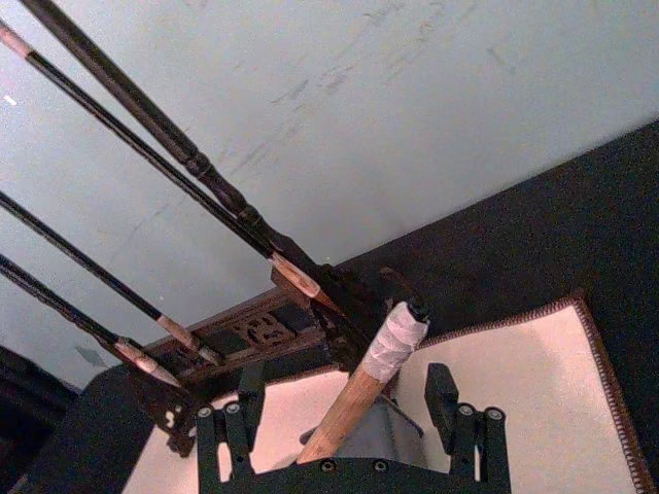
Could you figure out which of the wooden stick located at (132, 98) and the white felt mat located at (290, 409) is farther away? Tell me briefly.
It would be the white felt mat.
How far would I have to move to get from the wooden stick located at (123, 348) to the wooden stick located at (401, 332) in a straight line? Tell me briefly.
Estimated: 324 millimeters.
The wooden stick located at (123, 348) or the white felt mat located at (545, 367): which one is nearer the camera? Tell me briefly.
That's the white felt mat.
